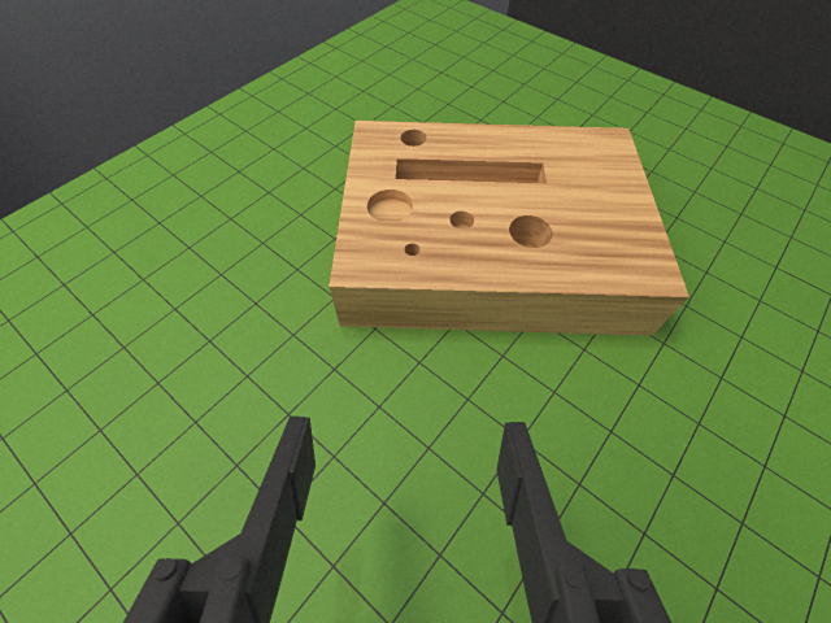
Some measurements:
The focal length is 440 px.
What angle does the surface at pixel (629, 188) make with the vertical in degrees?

90

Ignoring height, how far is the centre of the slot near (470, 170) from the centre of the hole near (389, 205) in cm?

6.1

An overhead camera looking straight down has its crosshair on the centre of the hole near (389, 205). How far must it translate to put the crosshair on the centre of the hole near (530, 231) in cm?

8.7

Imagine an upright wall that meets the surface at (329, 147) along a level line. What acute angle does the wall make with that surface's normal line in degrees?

0

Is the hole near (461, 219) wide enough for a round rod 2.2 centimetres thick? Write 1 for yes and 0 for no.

0

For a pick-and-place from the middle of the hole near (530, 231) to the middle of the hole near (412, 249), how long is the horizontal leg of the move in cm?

7.2

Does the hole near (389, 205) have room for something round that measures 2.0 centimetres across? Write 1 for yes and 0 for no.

1

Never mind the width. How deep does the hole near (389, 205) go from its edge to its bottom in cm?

0.8

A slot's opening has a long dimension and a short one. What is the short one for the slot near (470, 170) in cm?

2.0

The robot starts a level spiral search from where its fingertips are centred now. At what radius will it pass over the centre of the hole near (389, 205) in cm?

15.8

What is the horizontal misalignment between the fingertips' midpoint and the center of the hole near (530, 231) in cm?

15.5

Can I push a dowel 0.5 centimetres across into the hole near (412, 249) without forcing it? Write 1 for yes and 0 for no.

1

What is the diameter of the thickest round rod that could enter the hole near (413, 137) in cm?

1.8

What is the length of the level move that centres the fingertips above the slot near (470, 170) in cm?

19.3

